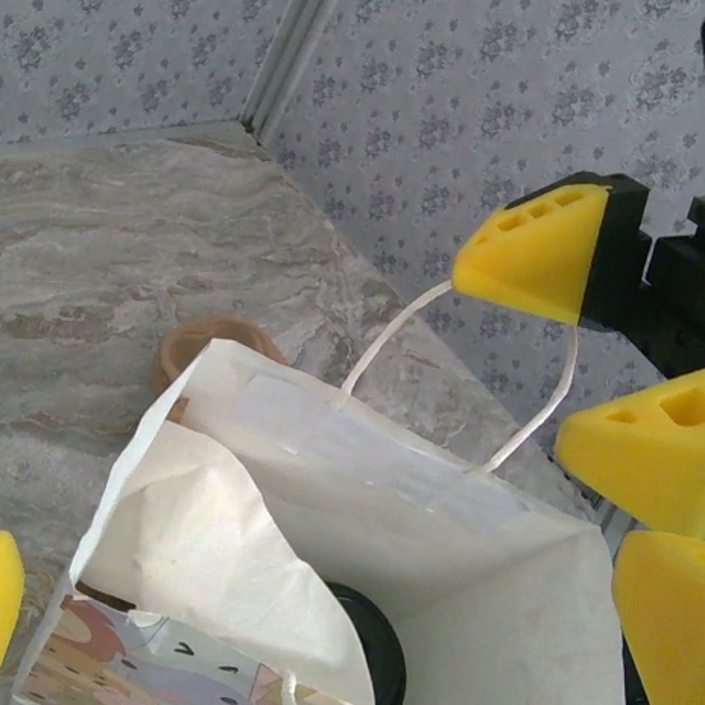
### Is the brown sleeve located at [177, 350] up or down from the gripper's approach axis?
down

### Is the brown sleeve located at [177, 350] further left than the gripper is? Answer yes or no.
yes

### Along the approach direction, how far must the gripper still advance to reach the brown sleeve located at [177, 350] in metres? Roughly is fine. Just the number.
0.37

